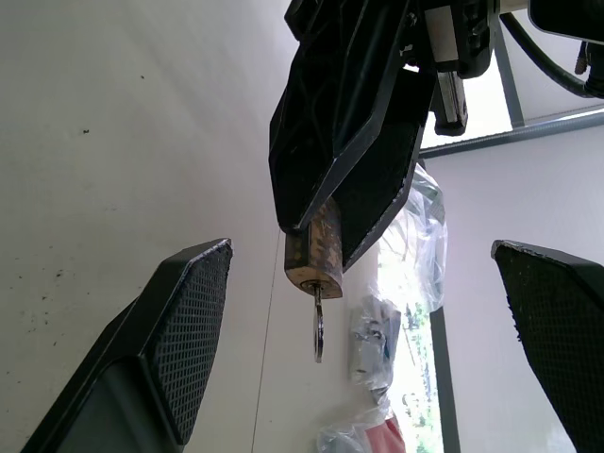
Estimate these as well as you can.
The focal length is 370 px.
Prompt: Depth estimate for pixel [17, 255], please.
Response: 13.1 centimeters

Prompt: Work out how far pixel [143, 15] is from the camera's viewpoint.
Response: 22.1 centimeters

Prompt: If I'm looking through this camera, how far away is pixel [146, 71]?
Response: 21.5 centimeters

